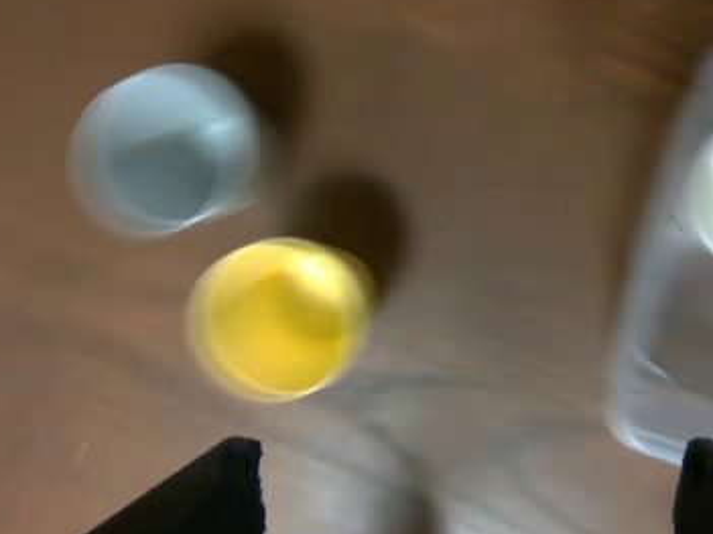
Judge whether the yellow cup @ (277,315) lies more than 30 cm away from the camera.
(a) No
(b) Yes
(b)

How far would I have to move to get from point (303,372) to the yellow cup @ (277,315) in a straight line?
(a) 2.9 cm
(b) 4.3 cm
(b)

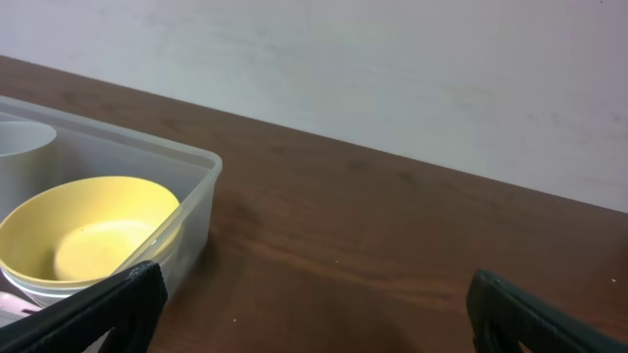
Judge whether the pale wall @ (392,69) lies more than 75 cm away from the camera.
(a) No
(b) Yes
(a)

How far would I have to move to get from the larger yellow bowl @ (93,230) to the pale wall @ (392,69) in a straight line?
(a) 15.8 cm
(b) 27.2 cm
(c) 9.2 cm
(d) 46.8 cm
(d)

